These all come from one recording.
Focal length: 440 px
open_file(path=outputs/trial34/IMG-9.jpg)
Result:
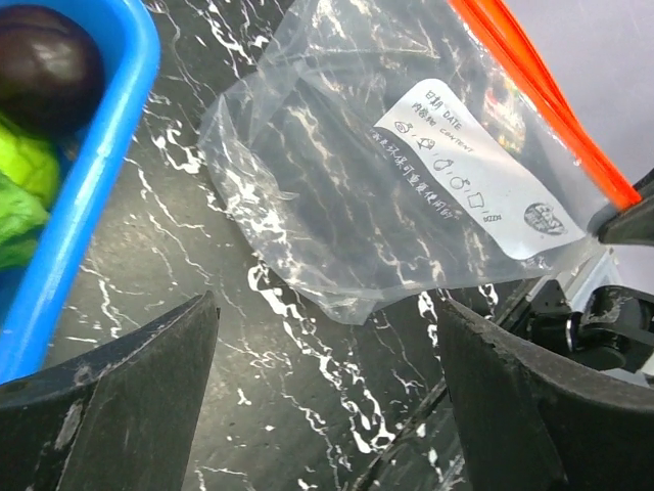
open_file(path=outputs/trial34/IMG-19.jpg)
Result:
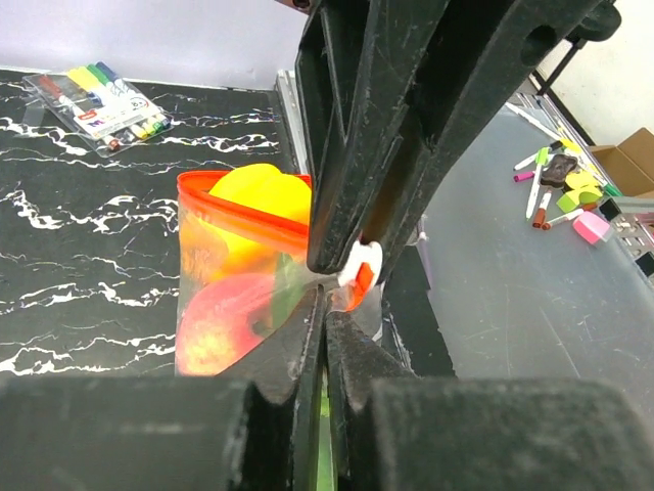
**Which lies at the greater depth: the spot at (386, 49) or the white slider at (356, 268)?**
the white slider at (356, 268)

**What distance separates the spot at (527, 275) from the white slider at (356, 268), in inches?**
20.6 inches

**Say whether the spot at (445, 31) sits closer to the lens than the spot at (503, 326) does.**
yes

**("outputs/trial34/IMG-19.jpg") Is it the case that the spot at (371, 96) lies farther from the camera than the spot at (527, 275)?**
no

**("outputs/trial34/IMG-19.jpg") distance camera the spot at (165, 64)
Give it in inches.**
24.7 inches

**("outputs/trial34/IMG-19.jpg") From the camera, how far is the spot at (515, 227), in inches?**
25.0 inches

